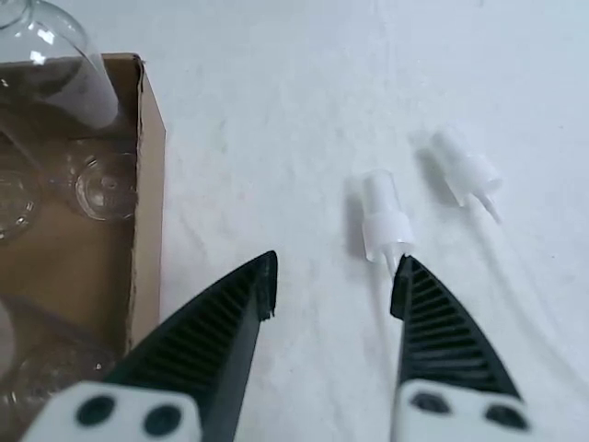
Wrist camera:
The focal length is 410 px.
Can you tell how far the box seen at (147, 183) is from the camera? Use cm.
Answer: 17.0 centimeters.
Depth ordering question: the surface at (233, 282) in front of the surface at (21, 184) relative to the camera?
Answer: Yep.
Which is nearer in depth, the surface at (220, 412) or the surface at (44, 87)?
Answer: The surface at (220, 412).
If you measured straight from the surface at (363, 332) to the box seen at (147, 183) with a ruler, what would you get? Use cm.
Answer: 11.1 centimeters.
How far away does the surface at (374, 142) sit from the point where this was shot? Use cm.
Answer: 23.2 centimeters.
